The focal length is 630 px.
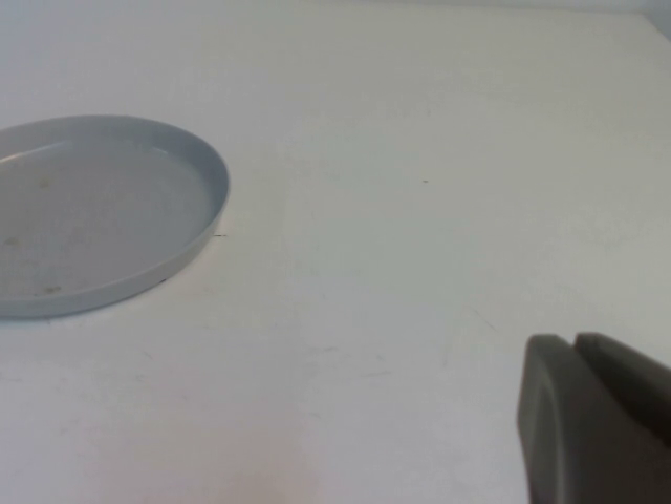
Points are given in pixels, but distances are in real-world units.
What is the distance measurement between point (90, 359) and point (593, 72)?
0.485 metres

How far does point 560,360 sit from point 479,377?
0.197 metres

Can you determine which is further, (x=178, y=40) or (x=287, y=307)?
(x=178, y=40)

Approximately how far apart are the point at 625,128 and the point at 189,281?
0.351 meters

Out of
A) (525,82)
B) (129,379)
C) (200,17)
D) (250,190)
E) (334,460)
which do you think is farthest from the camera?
(200,17)

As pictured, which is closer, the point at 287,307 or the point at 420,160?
the point at 287,307

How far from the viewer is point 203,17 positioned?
25.06 inches

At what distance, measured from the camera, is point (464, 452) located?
0.864 ft

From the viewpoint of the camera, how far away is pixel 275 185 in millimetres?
410

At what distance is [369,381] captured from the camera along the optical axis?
0.289 metres

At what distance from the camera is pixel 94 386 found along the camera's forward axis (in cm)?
28.2

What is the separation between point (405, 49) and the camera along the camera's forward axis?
0.593 m

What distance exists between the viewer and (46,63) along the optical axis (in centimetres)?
54.1

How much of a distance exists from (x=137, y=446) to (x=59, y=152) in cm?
24.4

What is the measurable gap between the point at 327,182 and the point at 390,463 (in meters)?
0.209

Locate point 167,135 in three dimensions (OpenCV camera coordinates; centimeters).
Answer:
(-11.2, -8.7, 42.9)

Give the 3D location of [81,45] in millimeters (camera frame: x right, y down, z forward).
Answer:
(-224, -196, 571)

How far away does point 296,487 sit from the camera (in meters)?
0.248

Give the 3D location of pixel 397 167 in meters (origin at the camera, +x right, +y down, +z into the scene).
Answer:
(0.044, -0.067, 0.432)

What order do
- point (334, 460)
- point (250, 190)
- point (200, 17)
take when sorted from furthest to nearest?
point (200, 17)
point (250, 190)
point (334, 460)

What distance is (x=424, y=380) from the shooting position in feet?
0.955

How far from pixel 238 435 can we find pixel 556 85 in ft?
1.381

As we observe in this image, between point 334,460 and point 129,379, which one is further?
point 129,379
